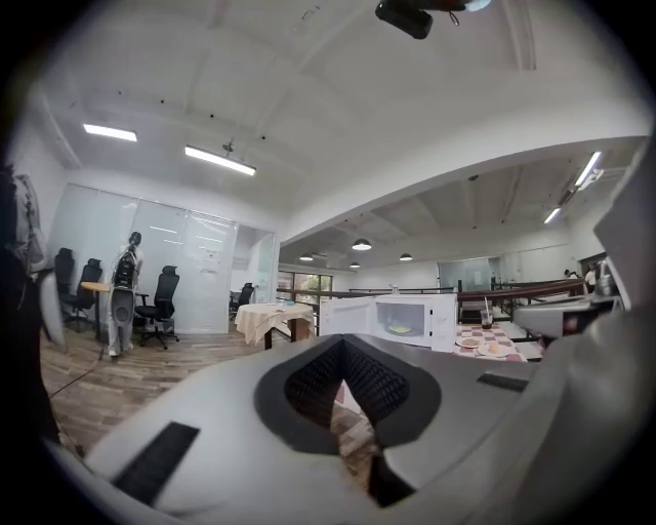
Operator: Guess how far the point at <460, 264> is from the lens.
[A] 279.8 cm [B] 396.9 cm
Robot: [B]
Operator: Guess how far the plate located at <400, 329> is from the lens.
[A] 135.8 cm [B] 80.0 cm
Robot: [B]
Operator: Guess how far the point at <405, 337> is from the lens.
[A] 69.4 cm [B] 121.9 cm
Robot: [A]
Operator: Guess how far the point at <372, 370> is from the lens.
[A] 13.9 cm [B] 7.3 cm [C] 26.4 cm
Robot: [B]
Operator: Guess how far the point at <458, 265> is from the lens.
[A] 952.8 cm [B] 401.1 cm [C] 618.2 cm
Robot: [B]
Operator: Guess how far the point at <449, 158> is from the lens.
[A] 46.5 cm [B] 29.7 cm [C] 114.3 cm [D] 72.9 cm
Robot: [C]
